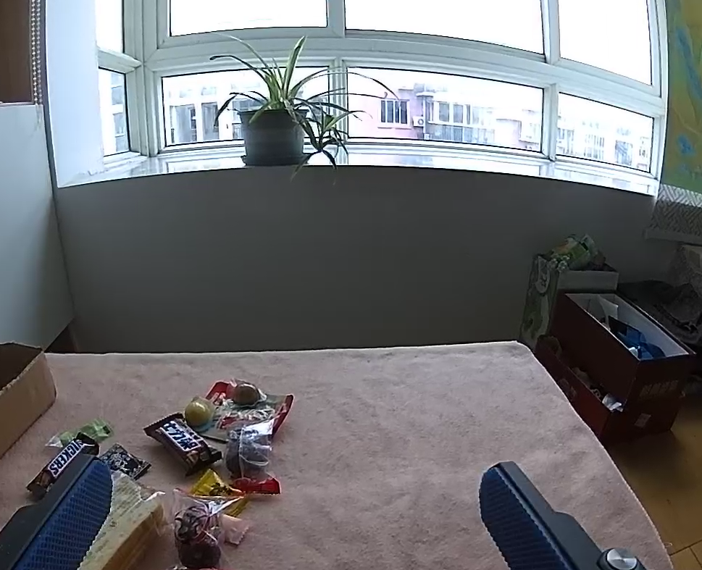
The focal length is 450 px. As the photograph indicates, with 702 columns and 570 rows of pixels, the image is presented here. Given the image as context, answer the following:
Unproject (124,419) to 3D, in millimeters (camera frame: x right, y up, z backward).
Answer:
(-234, -138, -405)

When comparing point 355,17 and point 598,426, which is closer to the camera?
point 598,426

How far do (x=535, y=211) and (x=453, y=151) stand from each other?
0.721 metres

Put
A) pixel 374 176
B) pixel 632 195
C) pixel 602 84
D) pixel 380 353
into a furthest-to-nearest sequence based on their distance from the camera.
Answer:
1. pixel 602 84
2. pixel 632 195
3. pixel 374 176
4. pixel 380 353

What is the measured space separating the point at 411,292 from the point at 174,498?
780 millimetres

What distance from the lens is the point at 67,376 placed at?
0.466m

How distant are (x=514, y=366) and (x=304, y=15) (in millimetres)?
1485

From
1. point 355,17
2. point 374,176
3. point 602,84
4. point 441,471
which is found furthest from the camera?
point 602,84

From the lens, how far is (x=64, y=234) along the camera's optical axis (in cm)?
86.2

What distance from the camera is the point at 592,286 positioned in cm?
94.7

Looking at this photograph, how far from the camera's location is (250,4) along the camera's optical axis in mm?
1405

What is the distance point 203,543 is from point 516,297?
976 millimetres

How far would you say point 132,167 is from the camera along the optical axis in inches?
51.03

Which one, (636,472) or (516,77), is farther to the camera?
(516,77)

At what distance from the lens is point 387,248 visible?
980 mm

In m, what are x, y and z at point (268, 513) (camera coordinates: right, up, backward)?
(-0.061, -0.177, -0.310)

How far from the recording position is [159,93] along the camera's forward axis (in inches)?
57.45

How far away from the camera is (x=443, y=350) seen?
22.31 inches

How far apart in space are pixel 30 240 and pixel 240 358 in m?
0.580

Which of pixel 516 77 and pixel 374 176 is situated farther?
pixel 516 77

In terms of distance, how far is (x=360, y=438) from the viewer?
0.407m

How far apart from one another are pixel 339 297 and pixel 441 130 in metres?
1.006

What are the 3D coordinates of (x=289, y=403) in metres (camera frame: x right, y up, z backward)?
(-0.060, -0.116, -0.427)
